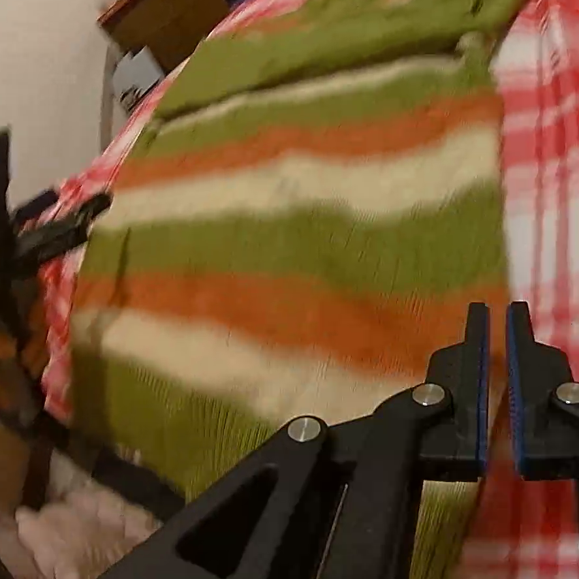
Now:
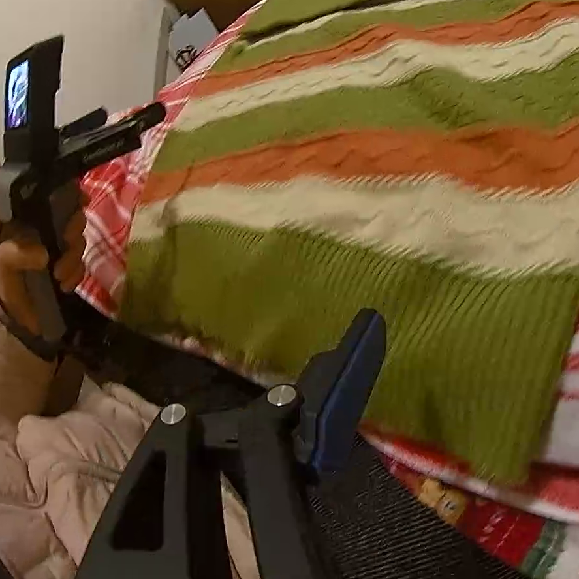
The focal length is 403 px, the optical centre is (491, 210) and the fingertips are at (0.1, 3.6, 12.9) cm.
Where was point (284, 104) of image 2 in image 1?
[188, 222]
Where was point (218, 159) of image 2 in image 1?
[136, 276]
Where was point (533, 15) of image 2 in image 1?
[434, 118]
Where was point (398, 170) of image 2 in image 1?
[287, 336]
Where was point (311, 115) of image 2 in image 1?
[210, 244]
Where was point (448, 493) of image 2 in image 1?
out of view
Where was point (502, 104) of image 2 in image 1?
[390, 255]
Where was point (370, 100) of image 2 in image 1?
[262, 236]
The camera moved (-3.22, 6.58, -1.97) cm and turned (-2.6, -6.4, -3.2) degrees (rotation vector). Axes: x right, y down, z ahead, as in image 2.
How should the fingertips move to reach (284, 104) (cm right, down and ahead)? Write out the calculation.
Same point in image 1: (188, 222)
Lens distortion: too large to triangulate
Estimated depth ~ 26.7 cm
Right of the camera ~ -15.6 cm
Down from the camera ~ -7.9 cm
From the fingertips = (right, down, depth) - fingertips = (-15.6, -7.9, 26.7) - (0.1, 3.6, 12.9) = (-15.7, -11.5, 13.8) cm
Between the fingers? no
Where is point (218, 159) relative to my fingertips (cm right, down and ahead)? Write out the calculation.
Same point in image 1: (136, 276)
Lens distortion: too large to triangulate
Estimated depth ~ 25.8 cm
Right of the camera ~ -21.2 cm
Down from the camera ~ -3.9 cm
From the fingertips = (right, down, depth) - fingertips = (-21.2, -3.9, 25.8) - (0.1, 3.6, 12.9) = (-21.3, -7.5, 12.9) cm
Between the fingers? no
